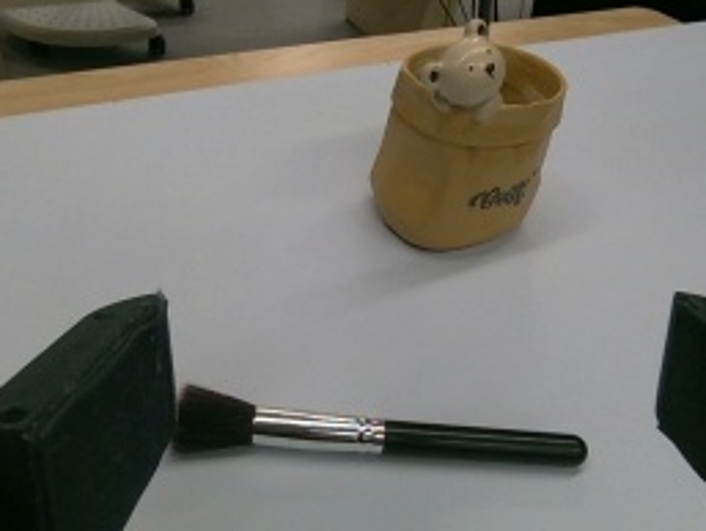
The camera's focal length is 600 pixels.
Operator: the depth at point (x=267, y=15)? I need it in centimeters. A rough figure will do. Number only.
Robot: 212
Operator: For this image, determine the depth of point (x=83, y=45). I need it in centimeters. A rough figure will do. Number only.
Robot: 171
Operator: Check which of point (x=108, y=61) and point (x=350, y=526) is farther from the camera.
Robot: point (x=108, y=61)
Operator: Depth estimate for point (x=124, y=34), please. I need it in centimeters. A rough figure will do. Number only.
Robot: 172
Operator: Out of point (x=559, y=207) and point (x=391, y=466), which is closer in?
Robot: point (x=391, y=466)
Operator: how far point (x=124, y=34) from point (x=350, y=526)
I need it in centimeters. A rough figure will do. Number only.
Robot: 182
